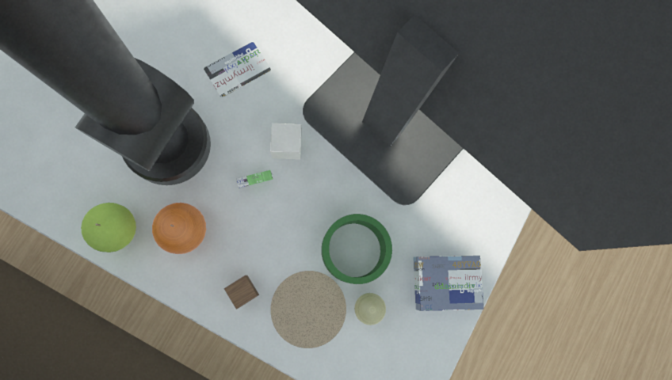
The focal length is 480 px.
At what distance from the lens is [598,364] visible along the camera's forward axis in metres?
1.584

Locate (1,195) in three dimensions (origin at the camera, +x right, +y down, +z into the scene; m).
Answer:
(-0.462, 0.008, 0.667)

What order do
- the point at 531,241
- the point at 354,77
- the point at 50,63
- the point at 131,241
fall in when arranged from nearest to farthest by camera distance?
the point at 50,63 → the point at 131,241 → the point at 354,77 → the point at 531,241

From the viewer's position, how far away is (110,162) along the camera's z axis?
685 mm

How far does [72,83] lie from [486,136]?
403mm

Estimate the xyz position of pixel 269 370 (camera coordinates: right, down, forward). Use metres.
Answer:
(-0.210, 0.567, 1.510)

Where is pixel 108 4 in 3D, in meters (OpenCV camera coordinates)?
(-0.341, -0.279, 0.725)

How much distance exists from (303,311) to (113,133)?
334 millimetres

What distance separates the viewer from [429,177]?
70.3 centimetres

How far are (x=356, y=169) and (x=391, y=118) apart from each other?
0.117 metres

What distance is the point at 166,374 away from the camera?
1.331 metres

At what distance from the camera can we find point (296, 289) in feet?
2.196

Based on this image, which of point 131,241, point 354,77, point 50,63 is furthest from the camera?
point 354,77

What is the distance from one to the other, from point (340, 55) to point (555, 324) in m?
1.298

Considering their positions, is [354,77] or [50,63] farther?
[354,77]

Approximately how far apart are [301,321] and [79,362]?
72.8cm

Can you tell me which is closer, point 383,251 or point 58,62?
point 58,62

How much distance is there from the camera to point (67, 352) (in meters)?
1.118

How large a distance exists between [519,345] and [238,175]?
1.268 meters

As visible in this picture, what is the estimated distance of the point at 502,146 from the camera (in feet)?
1.717

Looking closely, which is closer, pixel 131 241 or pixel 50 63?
pixel 50 63

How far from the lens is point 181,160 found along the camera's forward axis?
65.8 centimetres

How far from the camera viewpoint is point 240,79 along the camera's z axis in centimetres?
71.8
